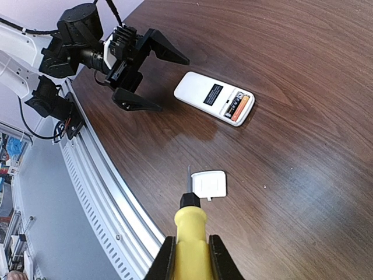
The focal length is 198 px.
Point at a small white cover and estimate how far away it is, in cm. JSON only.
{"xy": [210, 184], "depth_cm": 26.9}
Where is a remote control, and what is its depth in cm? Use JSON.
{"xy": [213, 96], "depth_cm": 29.5}
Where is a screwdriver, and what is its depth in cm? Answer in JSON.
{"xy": [189, 233], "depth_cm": 8.9}
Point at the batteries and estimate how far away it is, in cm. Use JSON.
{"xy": [239, 106], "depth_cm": 27.6}
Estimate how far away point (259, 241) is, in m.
0.217
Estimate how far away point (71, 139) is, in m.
0.463
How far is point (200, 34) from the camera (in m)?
0.382
